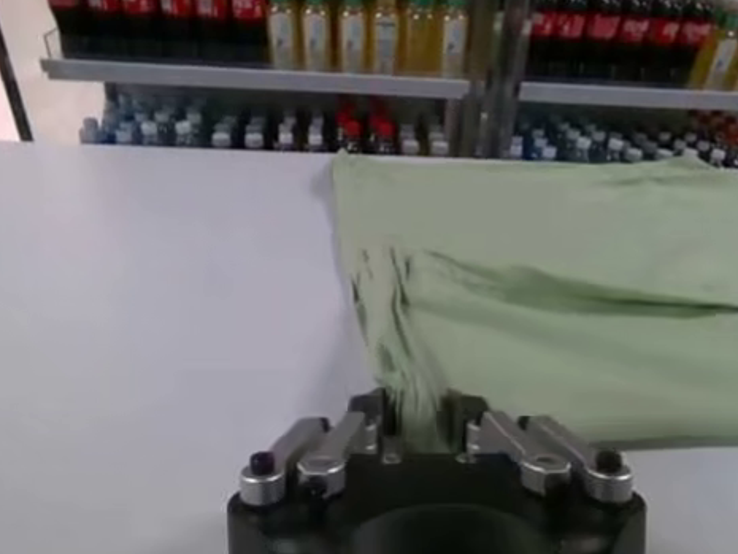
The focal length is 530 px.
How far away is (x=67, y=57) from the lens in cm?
108.9

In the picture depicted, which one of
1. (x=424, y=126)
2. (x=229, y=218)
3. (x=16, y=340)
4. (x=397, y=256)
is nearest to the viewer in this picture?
(x=16, y=340)

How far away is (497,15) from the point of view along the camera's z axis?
1014mm

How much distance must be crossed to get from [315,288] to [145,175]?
0.212 metres

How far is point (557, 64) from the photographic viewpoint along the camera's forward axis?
3.778 feet

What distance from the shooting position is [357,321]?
0.285 m

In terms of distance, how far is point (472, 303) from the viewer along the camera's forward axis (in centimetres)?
29.7

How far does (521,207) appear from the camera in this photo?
1.364 ft

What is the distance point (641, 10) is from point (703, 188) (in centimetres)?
83.6

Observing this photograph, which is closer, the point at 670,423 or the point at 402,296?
the point at 670,423

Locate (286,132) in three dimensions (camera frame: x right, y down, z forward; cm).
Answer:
(-18.5, -32.5, 118.7)

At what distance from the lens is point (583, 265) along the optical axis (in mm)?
344

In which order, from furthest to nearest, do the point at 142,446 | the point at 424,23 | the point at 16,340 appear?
the point at 424,23, the point at 16,340, the point at 142,446

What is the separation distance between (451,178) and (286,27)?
78.5 cm

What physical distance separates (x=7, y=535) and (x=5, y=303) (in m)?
0.145

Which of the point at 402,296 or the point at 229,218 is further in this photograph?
the point at 229,218

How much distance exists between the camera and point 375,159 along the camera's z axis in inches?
19.40

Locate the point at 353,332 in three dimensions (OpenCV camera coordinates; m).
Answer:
(-0.008, 0.029, 0.278)

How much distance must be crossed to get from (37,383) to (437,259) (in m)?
0.223

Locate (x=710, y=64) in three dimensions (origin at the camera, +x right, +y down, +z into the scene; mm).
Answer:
(773, -481, 1152)

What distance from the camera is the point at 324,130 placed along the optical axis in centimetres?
125.3

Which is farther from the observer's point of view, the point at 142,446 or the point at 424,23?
the point at 424,23

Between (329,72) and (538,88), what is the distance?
0.458 meters
